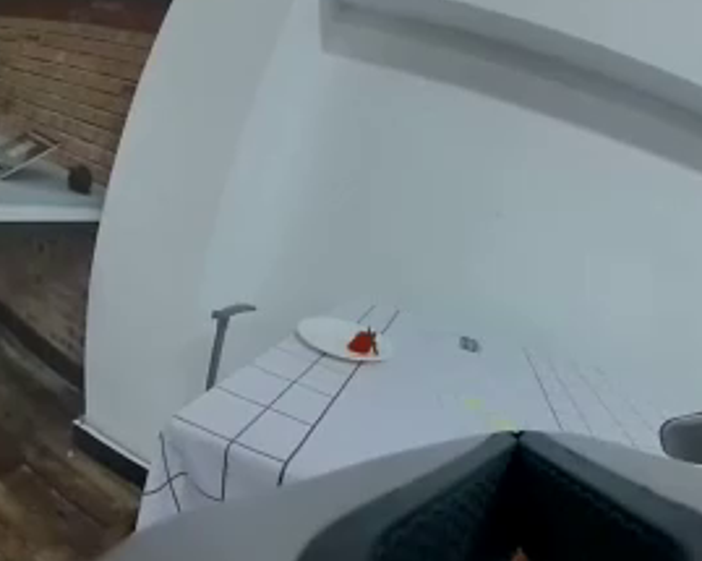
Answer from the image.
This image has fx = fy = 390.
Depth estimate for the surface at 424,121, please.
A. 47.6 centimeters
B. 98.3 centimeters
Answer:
B
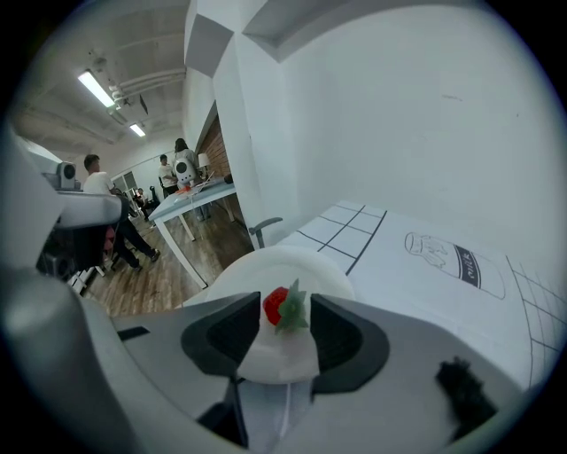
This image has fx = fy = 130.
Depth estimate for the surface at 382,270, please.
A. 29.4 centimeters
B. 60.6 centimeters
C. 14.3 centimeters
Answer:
C
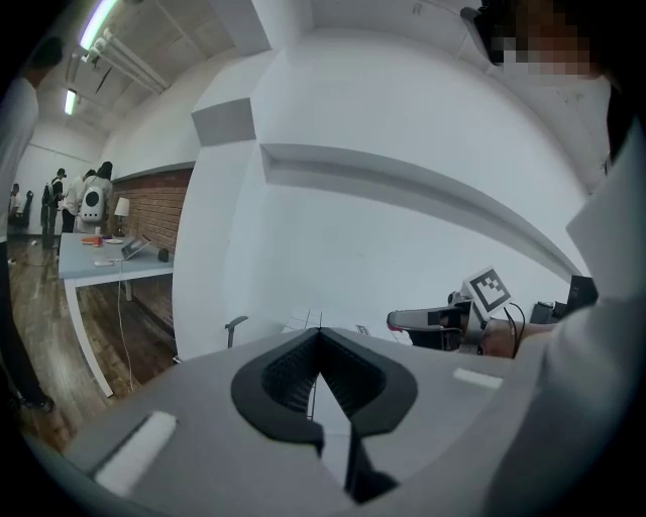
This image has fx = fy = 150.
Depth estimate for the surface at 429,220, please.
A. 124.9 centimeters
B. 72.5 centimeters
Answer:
B
